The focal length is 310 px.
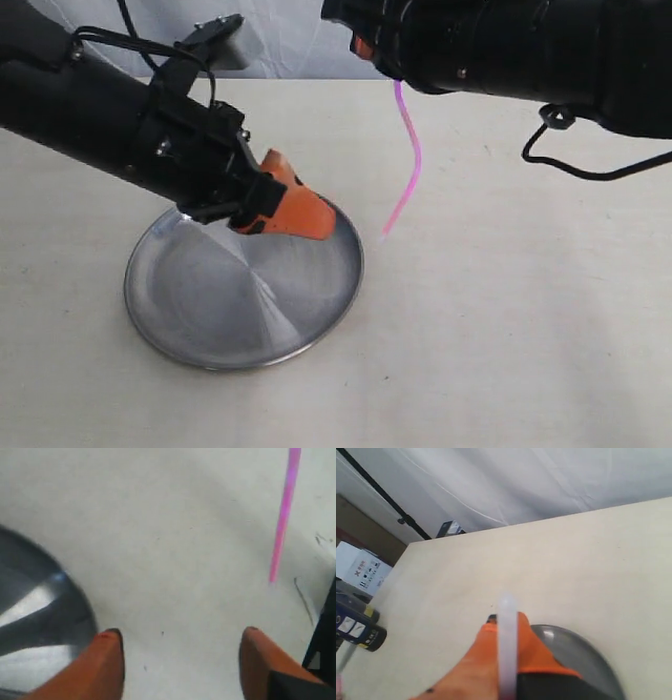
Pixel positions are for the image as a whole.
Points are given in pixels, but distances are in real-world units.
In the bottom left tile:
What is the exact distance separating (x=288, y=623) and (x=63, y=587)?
0.274 m

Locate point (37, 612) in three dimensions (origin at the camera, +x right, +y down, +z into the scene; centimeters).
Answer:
(-11.3, 3.3, 27.7)

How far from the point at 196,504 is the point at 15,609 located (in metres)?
0.232

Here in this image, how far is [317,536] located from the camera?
1.528 feet

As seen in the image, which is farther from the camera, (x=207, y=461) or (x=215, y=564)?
(x=207, y=461)

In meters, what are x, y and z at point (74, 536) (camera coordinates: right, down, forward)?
(-0.092, -0.038, 0.314)

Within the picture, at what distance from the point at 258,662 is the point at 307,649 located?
340 millimetres

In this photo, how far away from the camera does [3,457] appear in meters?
0.308

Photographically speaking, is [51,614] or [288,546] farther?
[288,546]

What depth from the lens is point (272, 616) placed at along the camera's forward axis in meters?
0.385

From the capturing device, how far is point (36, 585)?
11.07 inches

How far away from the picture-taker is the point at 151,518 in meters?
0.354

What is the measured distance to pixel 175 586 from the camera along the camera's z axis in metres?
0.343

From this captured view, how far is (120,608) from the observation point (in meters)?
0.310

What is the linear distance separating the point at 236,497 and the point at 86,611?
0.834ft

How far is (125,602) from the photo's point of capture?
314 mm

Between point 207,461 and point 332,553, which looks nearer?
point 207,461

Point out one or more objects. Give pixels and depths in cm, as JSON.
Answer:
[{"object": "stick", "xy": [286, 511], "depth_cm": 45.3}]
